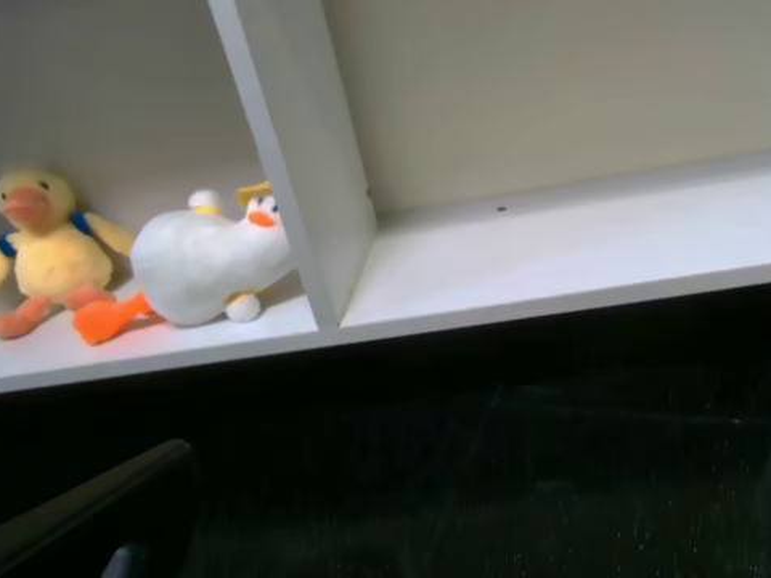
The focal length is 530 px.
You point straight at the white divider after moving 0.089 m left and 0.002 m up.
The horizontal offset in the image from the tool tip to the white plush duck is 0.159 m left.
